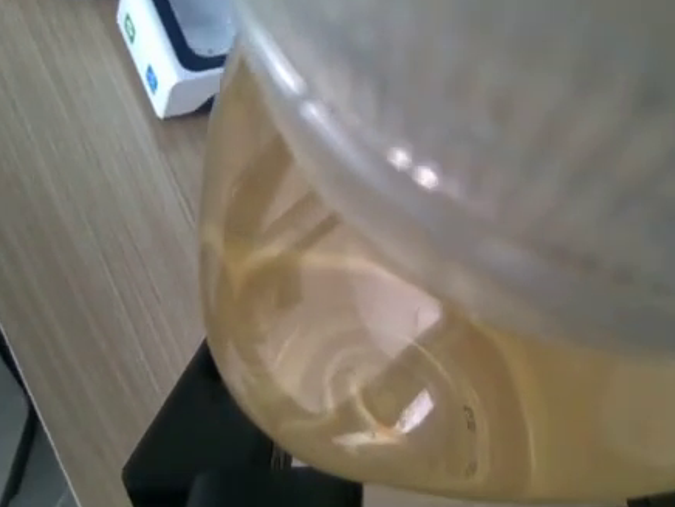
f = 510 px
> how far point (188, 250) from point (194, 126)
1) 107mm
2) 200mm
1)
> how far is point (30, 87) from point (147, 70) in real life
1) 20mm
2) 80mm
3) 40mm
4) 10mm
2)
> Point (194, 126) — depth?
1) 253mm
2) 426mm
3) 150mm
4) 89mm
2)
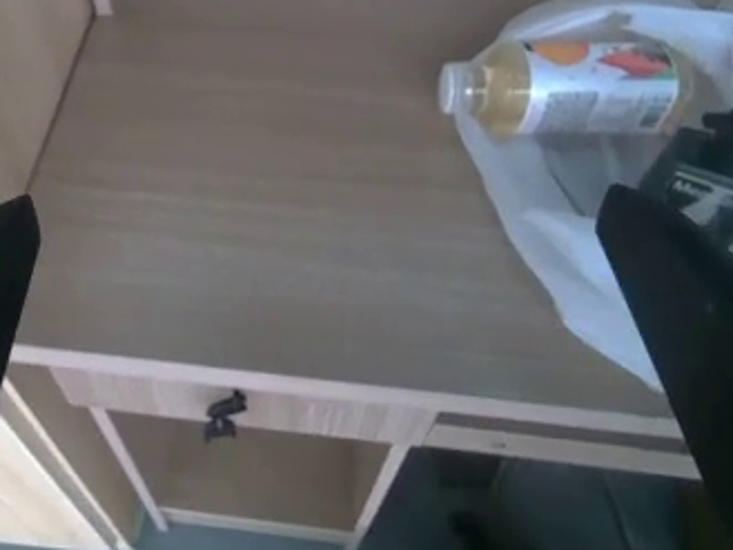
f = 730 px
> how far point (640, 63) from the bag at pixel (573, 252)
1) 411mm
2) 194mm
2)
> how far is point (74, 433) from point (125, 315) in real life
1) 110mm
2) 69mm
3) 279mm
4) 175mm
3)
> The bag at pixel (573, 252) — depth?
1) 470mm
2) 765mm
1)
